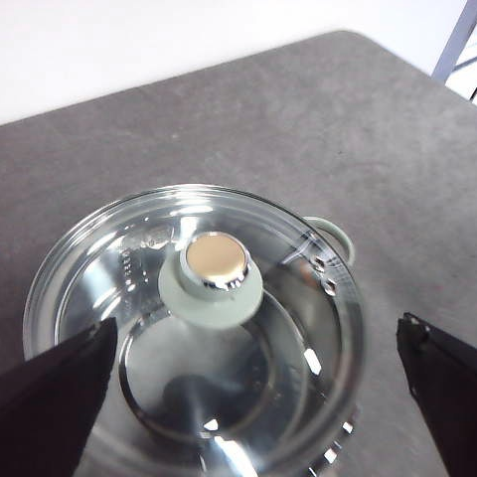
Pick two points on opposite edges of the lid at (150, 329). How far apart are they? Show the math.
Actual span ≈ 23.8 cm
Edge pixels: (24, 328), (361, 332)
Span in the image = √((361 - 24)² + (332 - 328)²) = 337 px
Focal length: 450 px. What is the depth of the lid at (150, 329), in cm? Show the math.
Depth = focal length · actual span / span in the image = 450 · 23.8 / 337 = 31.8 cm
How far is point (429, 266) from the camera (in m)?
0.58
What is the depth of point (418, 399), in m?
0.12
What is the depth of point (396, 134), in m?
0.77
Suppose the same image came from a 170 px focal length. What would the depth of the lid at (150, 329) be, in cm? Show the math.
Depth = focal length · actual span / span in the image = 170 · 23.8 / 337 = 12.0 cm
